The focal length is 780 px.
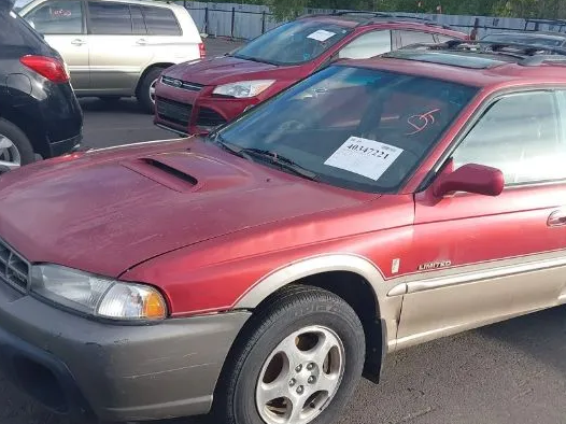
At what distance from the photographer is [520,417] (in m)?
3.78

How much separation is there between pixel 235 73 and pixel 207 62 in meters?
0.64

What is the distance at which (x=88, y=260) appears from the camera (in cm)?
294

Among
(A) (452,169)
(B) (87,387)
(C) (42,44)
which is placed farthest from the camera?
(C) (42,44)

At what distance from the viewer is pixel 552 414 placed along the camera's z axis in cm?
382

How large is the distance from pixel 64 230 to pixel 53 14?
8.29 m

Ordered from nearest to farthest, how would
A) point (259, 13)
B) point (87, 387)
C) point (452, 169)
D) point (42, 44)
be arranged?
1. point (87, 387)
2. point (452, 169)
3. point (42, 44)
4. point (259, 13)

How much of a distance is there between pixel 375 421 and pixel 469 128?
4.92ft

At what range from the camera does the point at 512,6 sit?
1470 inches

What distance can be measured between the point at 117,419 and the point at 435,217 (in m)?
1.64

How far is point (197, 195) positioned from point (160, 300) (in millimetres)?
670

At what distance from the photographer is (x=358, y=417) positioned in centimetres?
369

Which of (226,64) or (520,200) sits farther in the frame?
(226,64)

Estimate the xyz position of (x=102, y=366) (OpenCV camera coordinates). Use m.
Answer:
(-0.64, 0.55, 2.80)

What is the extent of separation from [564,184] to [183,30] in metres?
8.62

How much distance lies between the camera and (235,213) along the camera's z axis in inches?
127

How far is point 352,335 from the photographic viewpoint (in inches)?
132

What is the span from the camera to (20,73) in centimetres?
647

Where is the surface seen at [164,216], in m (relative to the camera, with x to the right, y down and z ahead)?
(-0.48, 0.02, 3.18)

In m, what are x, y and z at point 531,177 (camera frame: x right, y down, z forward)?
(1.30, -0.18, 4.01)

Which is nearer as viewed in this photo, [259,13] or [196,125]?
[196,125]

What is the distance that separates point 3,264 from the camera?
327 cm
